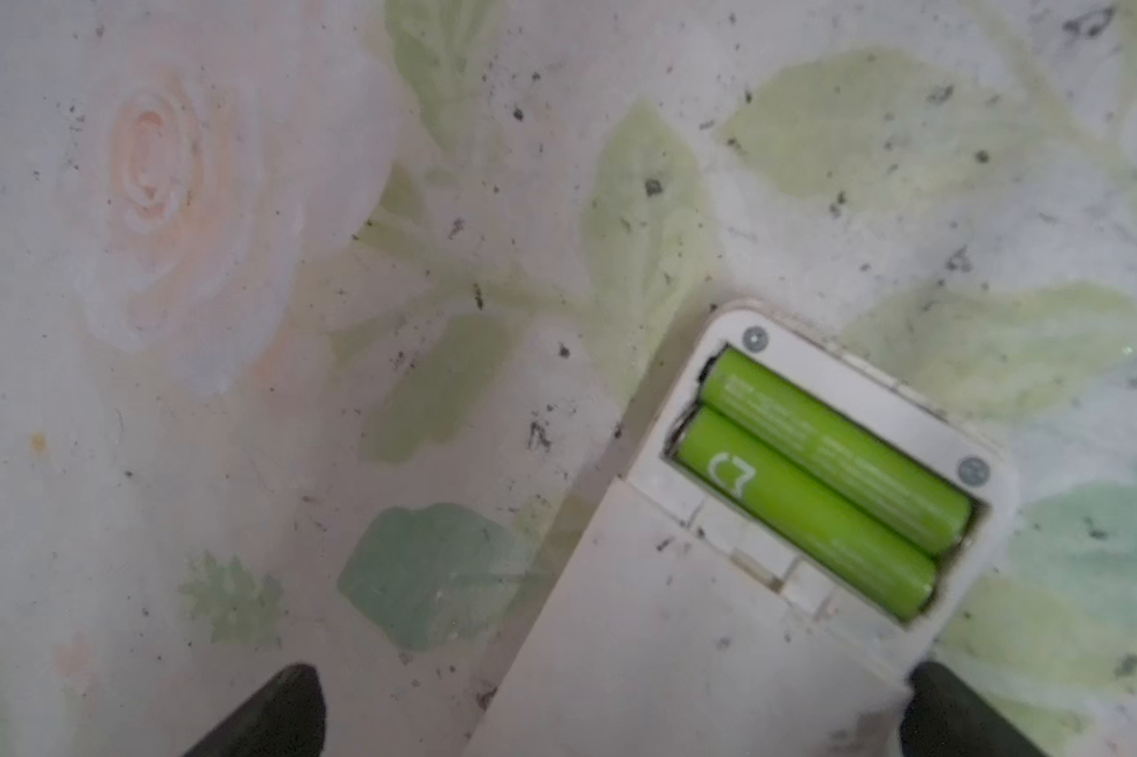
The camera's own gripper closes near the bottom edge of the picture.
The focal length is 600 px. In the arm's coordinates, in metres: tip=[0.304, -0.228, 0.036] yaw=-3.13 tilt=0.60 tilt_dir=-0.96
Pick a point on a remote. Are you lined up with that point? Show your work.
Remote: at (671, 725)
Going straight down, the gripper lands at: (626, 684)
Gap right in the picture ≈ 0.008 m
Gap up in the picture ≈ -0.005 m
Picture right, in the arm's axes = (cos(yaw), sin(yaw)) = (cos(-3.13), sin(-3.13)) = (-1.000, -0.012)
Picture up, in the arm's axes = (-sin(yaw), cos(yaw)) = (0.012, -1.000)
Move = gap right × picture right + gap up × picture up = 0.008 × (-1.000, -0.012) + (-0.005) × (0.012, -1.000) = (-0.008, 0.005) m
Goal = tip + move = (0.304, -0.228) + (-0.008, 0.005) = (0.296, -0.223) m
Distance to move = √((-0.008)² + 0.005²) = 0.009 m
Lined up (within 0.02 m)? 0.009 < 0.02, so yes
